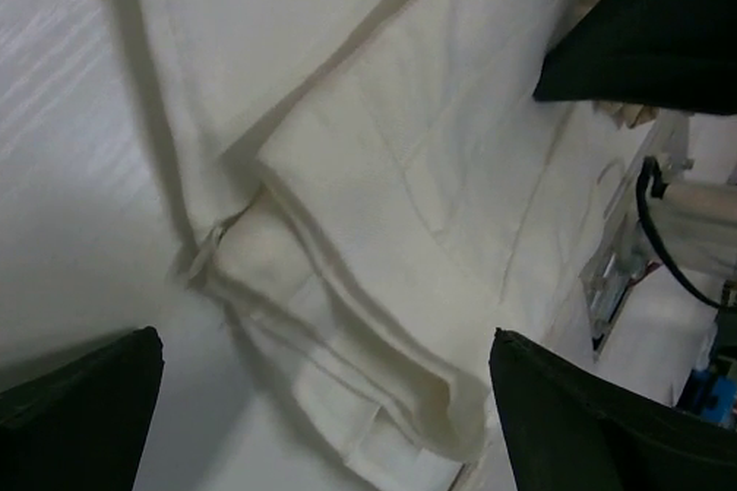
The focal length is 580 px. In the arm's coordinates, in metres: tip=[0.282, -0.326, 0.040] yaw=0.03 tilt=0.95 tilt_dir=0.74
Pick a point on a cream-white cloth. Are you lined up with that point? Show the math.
Cream-white cloth: at (420, 203)
Going straight down, the gripper lands at: (258, 316)
Error right in the picture ≈ 0.046 m
Error up in the picture ≈ 0.030 m
Picture right, in the arm's axes = (cos(yaw), sin(yaw)) = (cos(0.03), sin(0.03)) = (1.000, 0.030)
Picture up, in the arm's axes = (-sin(yaw), cos(yaw)) = (-0.030, 1.000)
Move = error right · picture right + error up · picture up = 0.046 · (1.000, 0.030) + 0.030 · (-0.030, 1.000) = (0.045, 0.031) m
New position = tip + move = (0.282, -0.326) + (0.045, 0.031) = (0.327, -0.295) m
Length of the move = √(0.045² + 0.031²) = 0.055 m
Lined up (within 0.02 m)? 0.055 ≥ 0.02, so no
